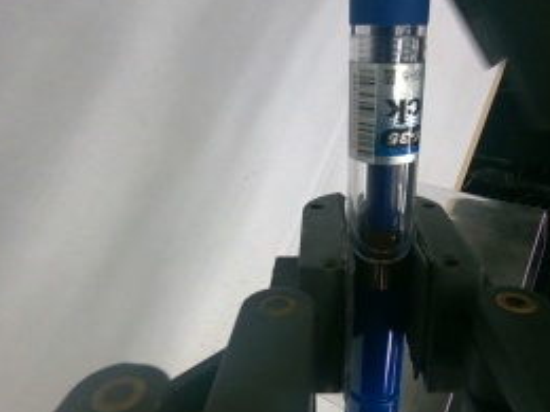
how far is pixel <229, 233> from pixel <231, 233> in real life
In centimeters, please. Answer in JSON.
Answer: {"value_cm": 0.1}
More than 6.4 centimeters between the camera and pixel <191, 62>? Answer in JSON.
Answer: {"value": true}
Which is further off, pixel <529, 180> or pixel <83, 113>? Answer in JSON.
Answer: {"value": "pixel <529, 180>"}
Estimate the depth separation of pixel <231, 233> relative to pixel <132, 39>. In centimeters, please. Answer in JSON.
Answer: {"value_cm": 5.4}
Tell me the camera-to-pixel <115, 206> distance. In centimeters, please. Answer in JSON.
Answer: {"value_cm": 14.3}
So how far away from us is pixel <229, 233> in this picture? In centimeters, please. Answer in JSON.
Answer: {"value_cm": 18.7}
